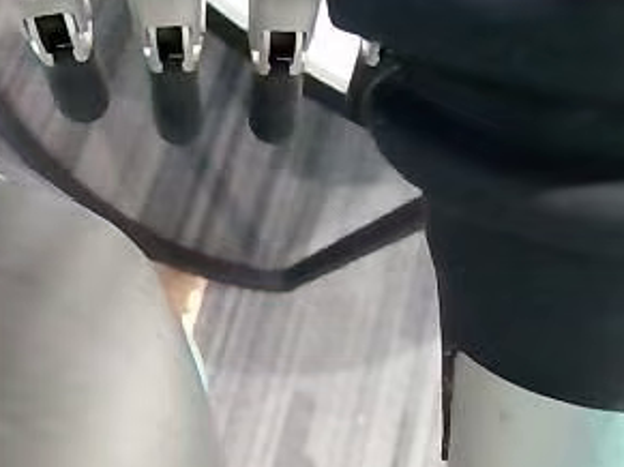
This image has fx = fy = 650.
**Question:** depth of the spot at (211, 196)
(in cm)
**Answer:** Approximately 68.5 cm.

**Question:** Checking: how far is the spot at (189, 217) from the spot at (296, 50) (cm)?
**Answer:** Somewhere around 51.5 cm.

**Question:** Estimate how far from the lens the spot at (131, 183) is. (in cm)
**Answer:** Its depth is about 64.5 cm.

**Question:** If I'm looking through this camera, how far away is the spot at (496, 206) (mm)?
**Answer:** The depth is 69 mm.

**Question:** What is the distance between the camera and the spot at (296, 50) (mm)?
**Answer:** Roughly 166 mm from the viewpoint.

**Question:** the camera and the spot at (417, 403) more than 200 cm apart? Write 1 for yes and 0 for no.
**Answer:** 0

